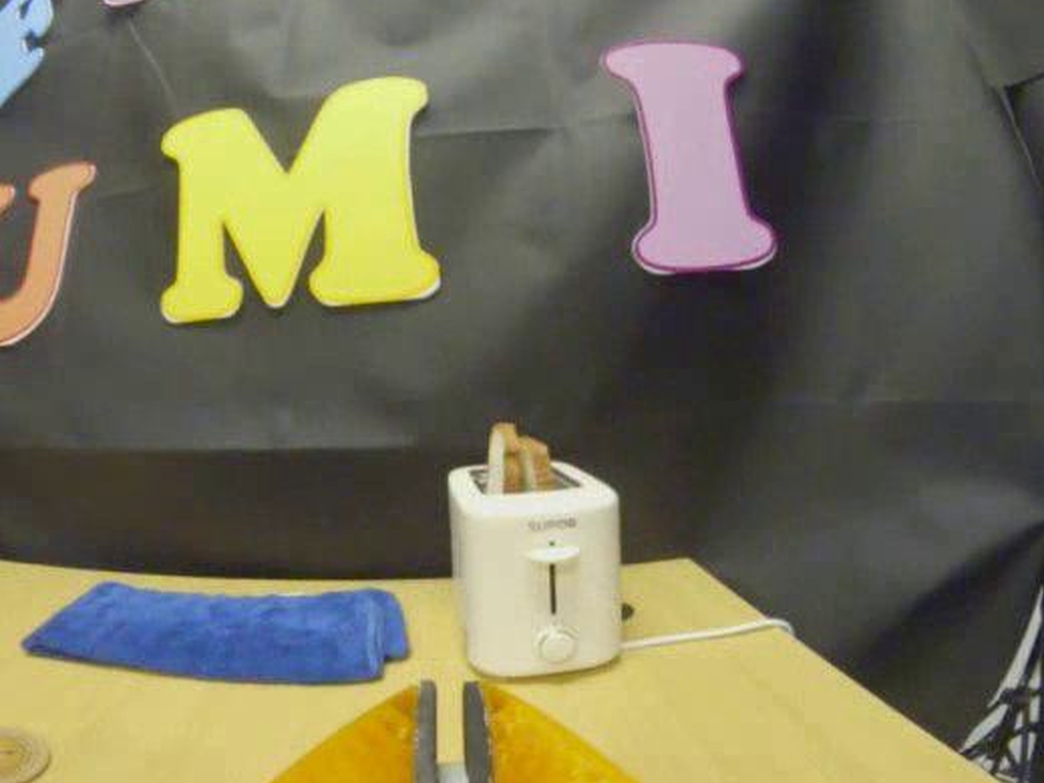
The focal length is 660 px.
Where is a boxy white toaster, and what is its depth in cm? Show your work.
Position in the image: (536, 538)
Endpoints: (454, 572), (619, 565)
Span in the image = √((619 − 454)² + (572 − 565)²) = 165 px
True span ≈ 13.1 cm
Depth = focal length × true span ÷ span in the image = 660 × 13.1 ÷ 165 = 52.4 cm
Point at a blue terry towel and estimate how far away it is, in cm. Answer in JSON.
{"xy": [232, 639], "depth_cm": 58.8}
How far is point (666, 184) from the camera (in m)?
0.637
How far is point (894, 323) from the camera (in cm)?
60.0
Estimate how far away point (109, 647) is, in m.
0.546
